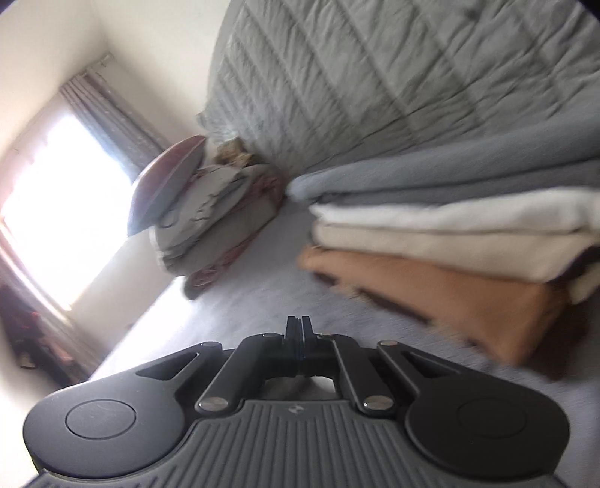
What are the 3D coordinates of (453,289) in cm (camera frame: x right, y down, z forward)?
(11.7, 2.7, 18.4)

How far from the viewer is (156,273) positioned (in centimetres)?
239.4

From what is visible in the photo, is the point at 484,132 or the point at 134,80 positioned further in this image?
the point at 134,80

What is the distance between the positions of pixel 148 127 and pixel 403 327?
267.7 cm

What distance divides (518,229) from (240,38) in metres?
0.86

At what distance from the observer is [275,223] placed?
0.91 metres

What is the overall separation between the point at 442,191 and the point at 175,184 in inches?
32.65

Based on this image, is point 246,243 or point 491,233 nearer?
point 491,233

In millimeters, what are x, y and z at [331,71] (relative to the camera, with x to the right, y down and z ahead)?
(69, -369, 474)

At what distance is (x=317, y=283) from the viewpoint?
46.7 centimetres

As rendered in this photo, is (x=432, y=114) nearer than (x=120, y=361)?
Yes

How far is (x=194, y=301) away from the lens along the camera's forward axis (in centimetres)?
89.1

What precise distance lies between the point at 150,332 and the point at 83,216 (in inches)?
76.83

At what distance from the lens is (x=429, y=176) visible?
20.0 cm

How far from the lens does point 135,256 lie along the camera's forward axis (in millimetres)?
2303

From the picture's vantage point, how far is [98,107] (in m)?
1.81

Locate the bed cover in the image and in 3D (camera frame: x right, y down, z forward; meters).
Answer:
(263,285), at (-0.077, 0.071, 0.613)

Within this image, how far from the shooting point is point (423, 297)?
210 mm

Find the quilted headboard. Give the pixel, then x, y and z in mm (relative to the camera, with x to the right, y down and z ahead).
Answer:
(375, 83), at (139, -303, 415)
